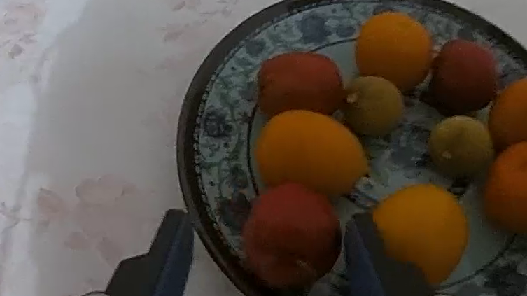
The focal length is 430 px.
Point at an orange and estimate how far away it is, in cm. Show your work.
Position in the image: (394, 46)
Endpoints: (358, 35), (431, 63)
Size in the image = √((431 − 358)² + (63 − 35)²) = 78 px
True size ≈ 3.4 cm
Depth = focal length × true size ÷ size in the image = 430 × 3.4 ÷ 78 = 18.7 cm
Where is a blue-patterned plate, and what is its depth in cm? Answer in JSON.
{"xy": [507, 276], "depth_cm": 13.1}
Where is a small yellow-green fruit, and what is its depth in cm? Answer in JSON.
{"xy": [460, 143], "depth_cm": 15.2}
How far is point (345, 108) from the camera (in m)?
0.166
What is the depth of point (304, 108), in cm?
15.7
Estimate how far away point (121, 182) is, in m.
0.168
